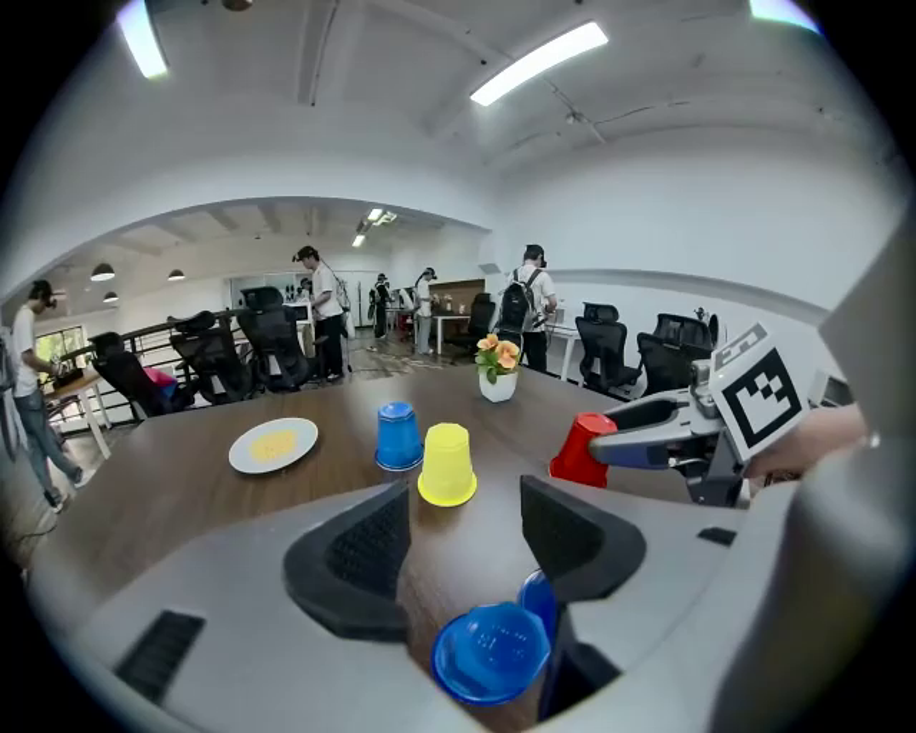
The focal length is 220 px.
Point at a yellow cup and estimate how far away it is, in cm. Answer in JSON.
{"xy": [447, 481], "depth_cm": 22.3}
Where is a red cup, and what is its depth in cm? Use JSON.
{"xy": [574, 464], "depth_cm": 20.6}
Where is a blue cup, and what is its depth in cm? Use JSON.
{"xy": [398, 451], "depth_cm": 27.4}
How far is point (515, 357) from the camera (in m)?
0.454
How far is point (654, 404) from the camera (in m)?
0.191
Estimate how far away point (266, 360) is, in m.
1.323
